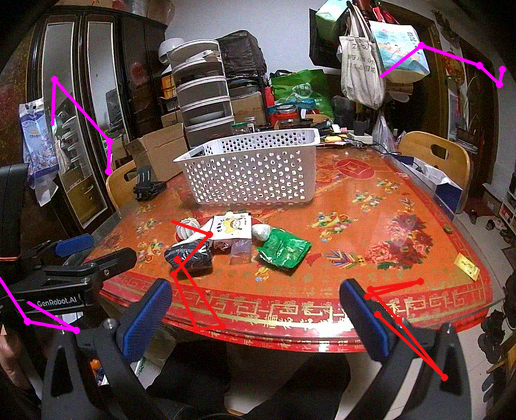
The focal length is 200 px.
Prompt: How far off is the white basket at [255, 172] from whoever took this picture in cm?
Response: 36.8

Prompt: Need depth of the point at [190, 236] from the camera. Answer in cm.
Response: 32.4

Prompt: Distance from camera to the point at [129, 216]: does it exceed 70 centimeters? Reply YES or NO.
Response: NO

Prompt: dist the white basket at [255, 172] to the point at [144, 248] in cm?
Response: 27.4

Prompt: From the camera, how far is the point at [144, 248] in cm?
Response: 36.5

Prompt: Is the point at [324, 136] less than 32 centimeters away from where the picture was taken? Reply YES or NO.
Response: NO

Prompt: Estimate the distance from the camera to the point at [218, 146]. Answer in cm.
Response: 57.4

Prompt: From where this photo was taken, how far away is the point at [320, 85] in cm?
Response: 116.5

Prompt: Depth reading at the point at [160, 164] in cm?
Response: 68.0

